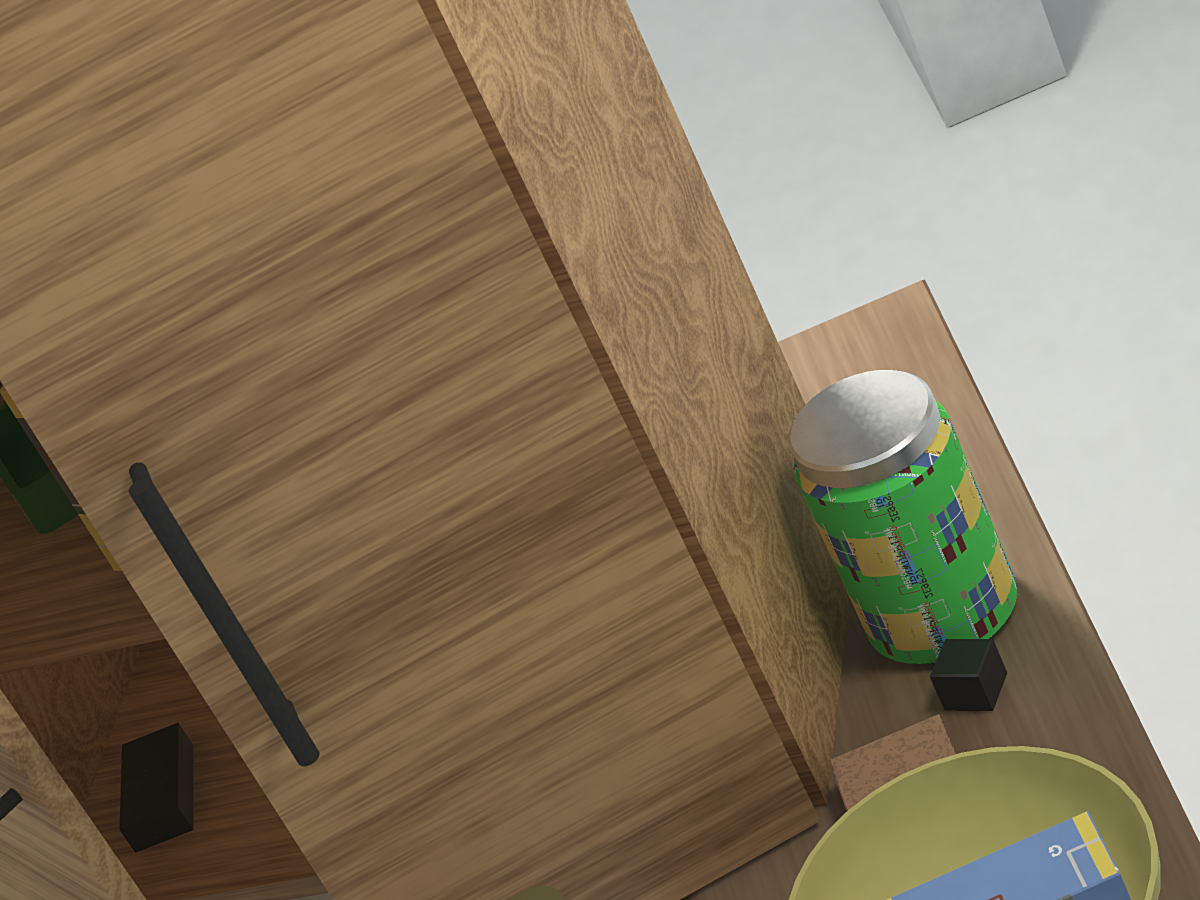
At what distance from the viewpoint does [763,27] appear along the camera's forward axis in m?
4.151

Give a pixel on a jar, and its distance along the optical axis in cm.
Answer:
[901, 514], 150.5 cm

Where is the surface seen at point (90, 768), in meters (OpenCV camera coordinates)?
(-0.298, 0.186, 1.751)

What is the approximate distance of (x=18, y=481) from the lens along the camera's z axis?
164.8cm

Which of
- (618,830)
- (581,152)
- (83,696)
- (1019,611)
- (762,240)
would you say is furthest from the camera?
(762,240)

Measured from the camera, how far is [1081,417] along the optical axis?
126.98 inches

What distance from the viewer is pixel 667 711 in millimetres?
1445

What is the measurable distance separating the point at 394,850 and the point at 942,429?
0.348 m

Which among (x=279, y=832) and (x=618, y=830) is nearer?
(x=618, y=830)

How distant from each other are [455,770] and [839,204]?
2.383 m

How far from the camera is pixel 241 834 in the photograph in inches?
65.38

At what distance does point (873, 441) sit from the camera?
4.920 ft

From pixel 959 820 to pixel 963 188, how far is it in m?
2.286

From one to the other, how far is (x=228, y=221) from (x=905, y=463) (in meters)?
0.406

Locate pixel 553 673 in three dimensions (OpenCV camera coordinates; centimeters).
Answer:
(-2.2, 10.6, 141.3)

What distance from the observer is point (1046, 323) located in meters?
3.378

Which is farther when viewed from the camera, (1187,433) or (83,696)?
(1187,433)

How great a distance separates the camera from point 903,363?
178.6 centimetres
